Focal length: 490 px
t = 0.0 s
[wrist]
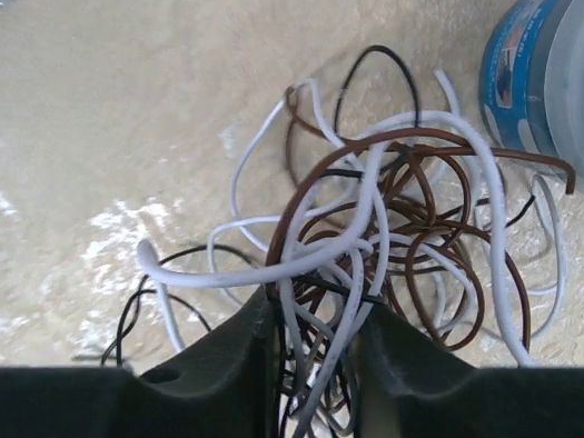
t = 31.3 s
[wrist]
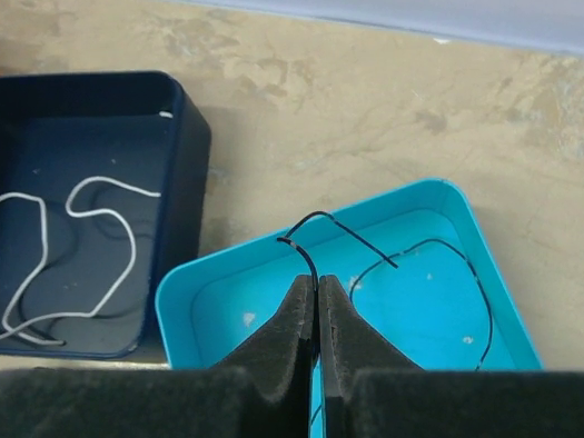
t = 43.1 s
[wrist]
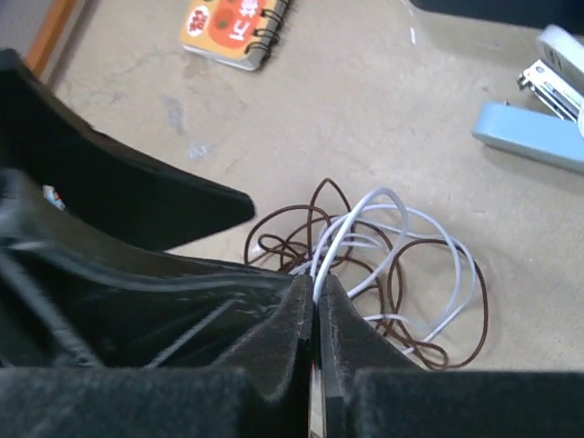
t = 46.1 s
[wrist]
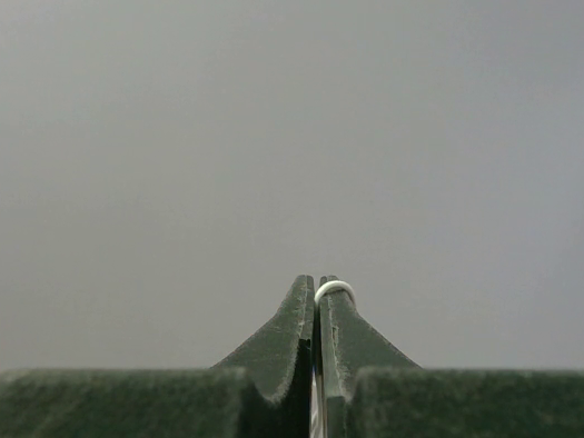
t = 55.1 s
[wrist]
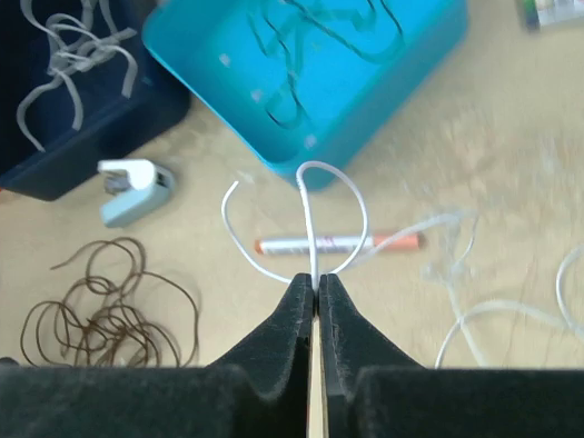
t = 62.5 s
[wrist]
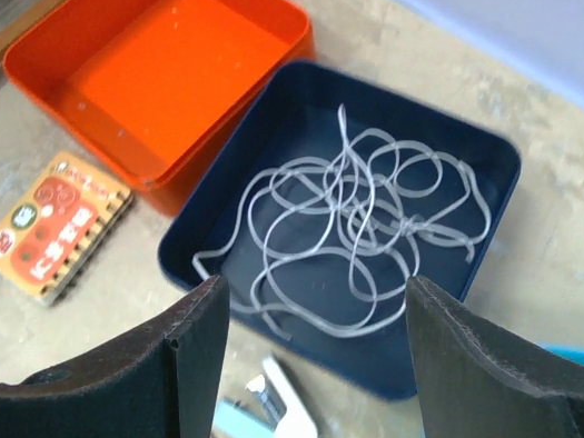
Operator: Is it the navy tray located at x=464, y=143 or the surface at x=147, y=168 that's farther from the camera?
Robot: the surface at x=147, y=168
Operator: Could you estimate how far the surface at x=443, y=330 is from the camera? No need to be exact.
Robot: roughly 100 mm
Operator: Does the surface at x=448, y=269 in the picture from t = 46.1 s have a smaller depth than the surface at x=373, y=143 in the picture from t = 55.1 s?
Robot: no
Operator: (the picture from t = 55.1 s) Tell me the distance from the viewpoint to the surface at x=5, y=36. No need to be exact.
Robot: roughly 506 mm
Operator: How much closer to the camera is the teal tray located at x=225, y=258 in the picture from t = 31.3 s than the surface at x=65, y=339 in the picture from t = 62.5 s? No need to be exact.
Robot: 74 mm
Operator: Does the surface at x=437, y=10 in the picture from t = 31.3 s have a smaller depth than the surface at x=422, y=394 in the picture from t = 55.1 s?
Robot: no
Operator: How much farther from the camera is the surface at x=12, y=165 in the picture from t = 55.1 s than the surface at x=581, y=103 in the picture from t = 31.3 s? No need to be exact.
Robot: 137 mm
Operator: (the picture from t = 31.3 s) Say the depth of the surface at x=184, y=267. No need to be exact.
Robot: roughly 274 mm
